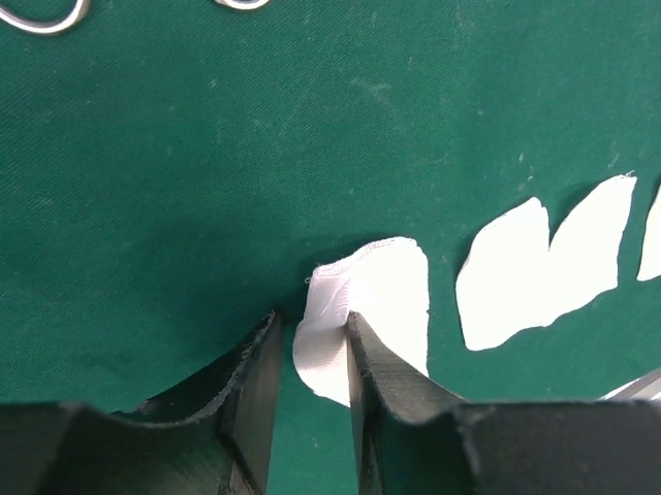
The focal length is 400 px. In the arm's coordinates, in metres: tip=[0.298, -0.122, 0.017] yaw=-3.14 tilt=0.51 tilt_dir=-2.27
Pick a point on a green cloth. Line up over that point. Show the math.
Green cloth: pixel (200, 152)
Spot straight below the gripper: (314, 317)
Offset right in the image ~ -0.032 m
Offset up in the image ~ 0.063 m
Image right, in the arm's axes = (cos(yaw), sin(yaw)) = (cos(-3.14), sin(-3.14)) = (-1.000, -0.002)
Image up, in the arm's axes = (-sin(yaw), cos(yaw)) = (0.002, -1.000)
Move = offset right * image right + offset up * image up = -0.032 * (-1.000, -0.002) + 0.063 * (0.002, -1.000) = (0.032, -0.063) m
New position = tip + move = (0.298, -0.122) + (0.032, -0.063) = (0.330, -0.185) m
Length of the move = sqrt(0.032**2 + (-0.063)**2) = 0.071 m
Lined up to begin with (within 0.02 m)? 0.071 >= 0.02, so no
